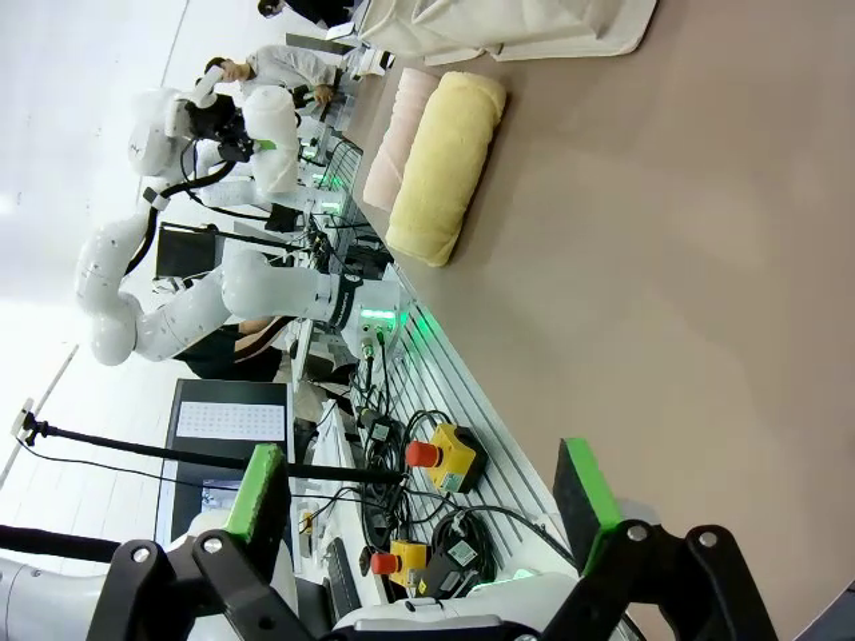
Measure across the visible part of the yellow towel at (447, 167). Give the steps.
True size ≈ 7.8 cm
Edge pixels: (410, 154), (477, 178)
Size in the image = √((477 - 410)² + (178 - 154)²) = 71 px
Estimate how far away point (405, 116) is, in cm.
64.2
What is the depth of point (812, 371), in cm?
17.1
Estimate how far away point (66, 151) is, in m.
3.556
